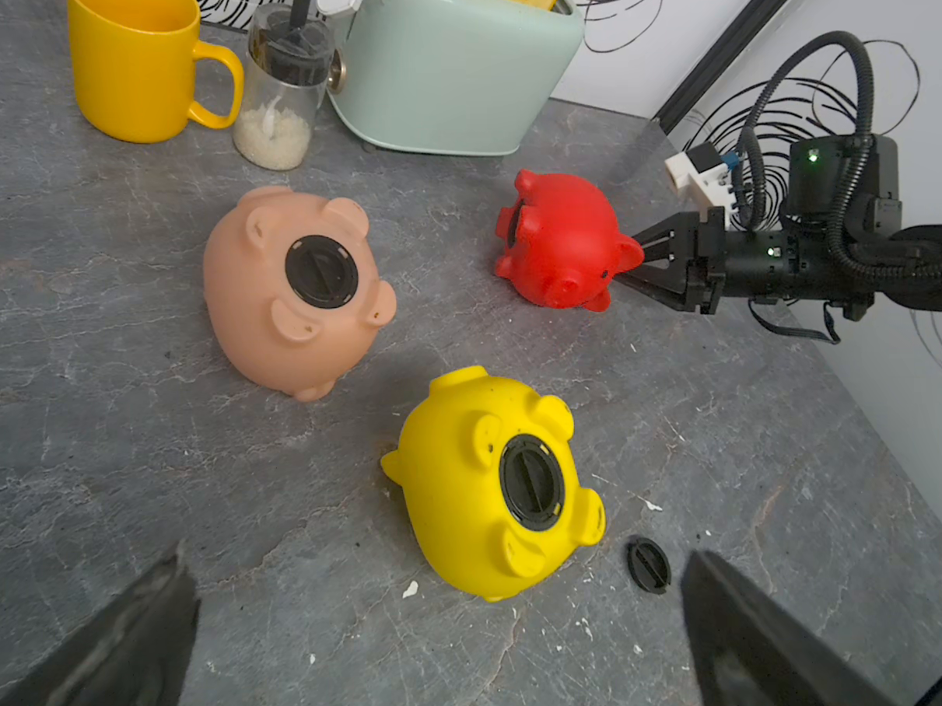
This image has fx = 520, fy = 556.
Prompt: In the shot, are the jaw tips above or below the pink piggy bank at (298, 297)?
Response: Below.

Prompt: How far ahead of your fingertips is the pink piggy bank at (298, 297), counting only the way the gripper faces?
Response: 18.8 centimeters.

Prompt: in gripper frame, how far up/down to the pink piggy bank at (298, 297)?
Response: Down: 5.0 centimeters.

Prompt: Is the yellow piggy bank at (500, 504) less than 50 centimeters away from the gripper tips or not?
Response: Yes.

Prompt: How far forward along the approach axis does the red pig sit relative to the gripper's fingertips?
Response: 34.2 centimeters.

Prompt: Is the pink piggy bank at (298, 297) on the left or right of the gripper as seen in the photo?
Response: Left.

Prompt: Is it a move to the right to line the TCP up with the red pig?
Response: Yes.

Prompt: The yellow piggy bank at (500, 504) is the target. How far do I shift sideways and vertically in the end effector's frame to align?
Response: Right: 3.3 centimeters, then down: 12.7 centimeters.

